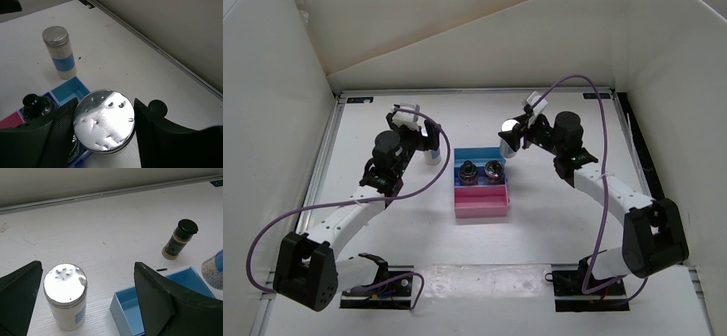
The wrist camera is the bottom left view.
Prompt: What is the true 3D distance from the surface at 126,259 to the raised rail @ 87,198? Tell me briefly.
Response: They're about 24.7 centimeters apart.

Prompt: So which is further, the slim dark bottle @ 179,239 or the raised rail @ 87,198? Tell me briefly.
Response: The raised rail, I'd say.

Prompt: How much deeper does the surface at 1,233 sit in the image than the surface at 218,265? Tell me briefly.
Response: It's 14.6 centimeters deeper.

